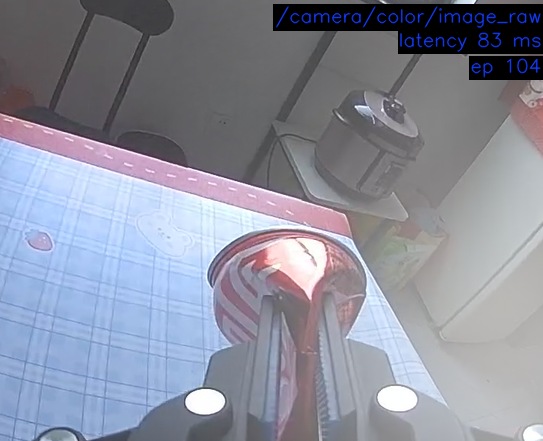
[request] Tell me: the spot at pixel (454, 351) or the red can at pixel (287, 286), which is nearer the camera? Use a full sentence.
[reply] Looking at the spot at pixel (454, 351) and the red can at pixel (287, 286), what sits nearer the lens is the red can at pixel (287, 286).
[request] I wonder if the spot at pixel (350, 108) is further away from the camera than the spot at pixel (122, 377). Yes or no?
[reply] Yes
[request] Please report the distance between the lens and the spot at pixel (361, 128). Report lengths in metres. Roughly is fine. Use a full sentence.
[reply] The scene depth at the spot at pixel (361, 128) is 1.25 meters.
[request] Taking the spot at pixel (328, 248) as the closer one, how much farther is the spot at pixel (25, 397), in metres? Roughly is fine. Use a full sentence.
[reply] The front-to-back separation from the spot at pixel (328, 248) back to the spot at pixel (25, 397) is 0.17 meters.
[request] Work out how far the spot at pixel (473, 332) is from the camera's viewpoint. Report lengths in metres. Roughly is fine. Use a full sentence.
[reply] Relative to the camera, the spot at pixel (473, 332) sits at a depth of 1.78 meters.
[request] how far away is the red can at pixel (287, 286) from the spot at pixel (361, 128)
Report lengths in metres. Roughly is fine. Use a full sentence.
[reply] A string stretched from the spot at pixel (361, 128) to the red can at pixel (287, 286) would measure 1.19 meters.
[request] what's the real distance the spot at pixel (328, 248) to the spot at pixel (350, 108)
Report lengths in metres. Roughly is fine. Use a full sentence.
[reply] The 3D distance between the spot at pixel (328, 248) and the spot at pixel (350, 108) comes to 1.21 meters.
